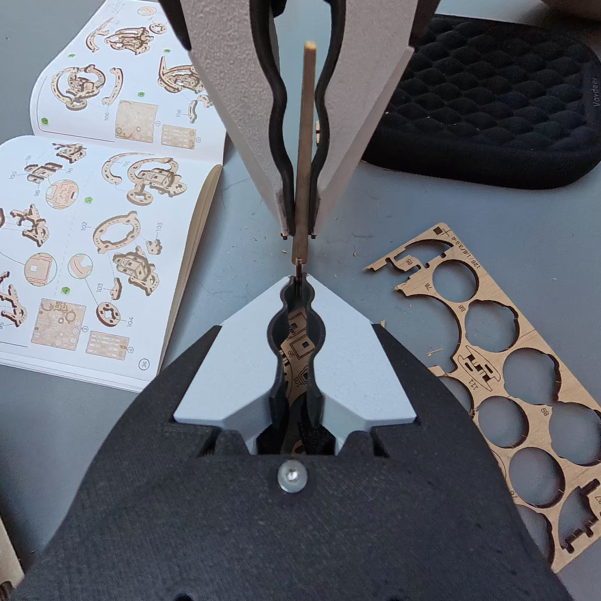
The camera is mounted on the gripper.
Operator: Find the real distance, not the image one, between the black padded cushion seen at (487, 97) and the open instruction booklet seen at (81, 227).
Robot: 0.271 m
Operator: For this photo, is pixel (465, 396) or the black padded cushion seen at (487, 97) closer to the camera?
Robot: pixel (465, 396)
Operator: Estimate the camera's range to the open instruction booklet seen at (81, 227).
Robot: 0.151 m
